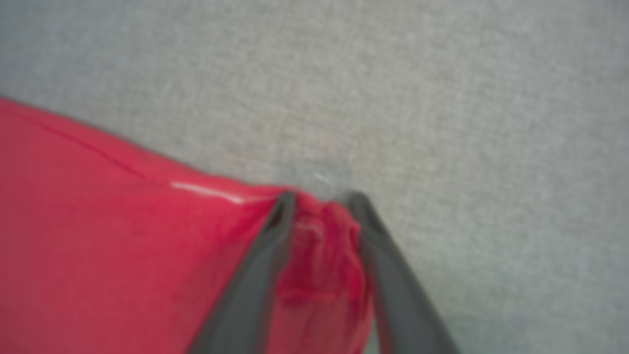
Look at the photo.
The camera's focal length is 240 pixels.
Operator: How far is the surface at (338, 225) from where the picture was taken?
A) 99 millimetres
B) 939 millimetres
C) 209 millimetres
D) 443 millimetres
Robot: A) 99 millimetres
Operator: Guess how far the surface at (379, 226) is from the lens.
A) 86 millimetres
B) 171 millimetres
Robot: A) 86 millimetres
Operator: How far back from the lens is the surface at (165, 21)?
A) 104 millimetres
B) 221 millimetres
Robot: A) 104 millimetres
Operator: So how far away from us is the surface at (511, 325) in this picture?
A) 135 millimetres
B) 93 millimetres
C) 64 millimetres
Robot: B) 93 millimetres
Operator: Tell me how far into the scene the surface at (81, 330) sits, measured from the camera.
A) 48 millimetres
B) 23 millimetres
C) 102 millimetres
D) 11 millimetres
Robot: C) 102 millimetres
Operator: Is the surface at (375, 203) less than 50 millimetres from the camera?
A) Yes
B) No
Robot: B) No
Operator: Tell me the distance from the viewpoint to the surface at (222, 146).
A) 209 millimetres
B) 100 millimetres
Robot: B) 100 millimetres
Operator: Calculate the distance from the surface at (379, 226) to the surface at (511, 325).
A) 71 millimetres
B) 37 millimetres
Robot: A) 71 millimetres
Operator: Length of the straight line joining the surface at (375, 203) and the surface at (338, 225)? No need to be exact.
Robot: 17 millimetres
